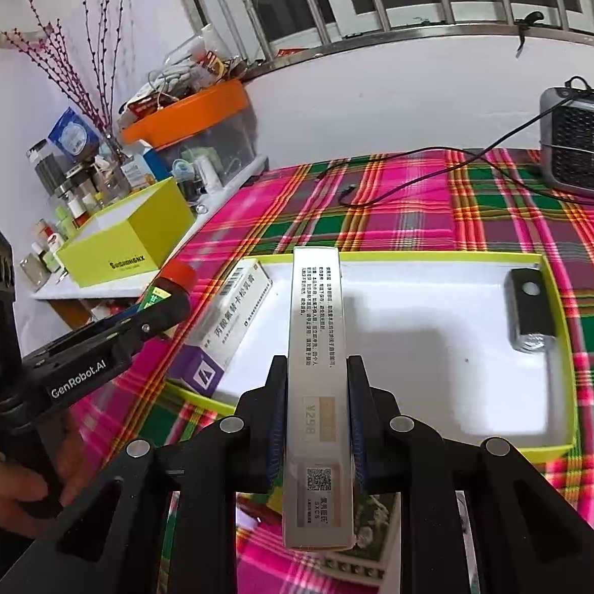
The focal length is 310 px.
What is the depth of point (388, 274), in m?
0.27
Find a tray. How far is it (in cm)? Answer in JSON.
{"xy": [425, 316], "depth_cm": 23.5}
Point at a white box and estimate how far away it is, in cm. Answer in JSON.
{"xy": [206, 352], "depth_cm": 23.4}
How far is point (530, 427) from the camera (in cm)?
14.5
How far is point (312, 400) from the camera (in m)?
0.10
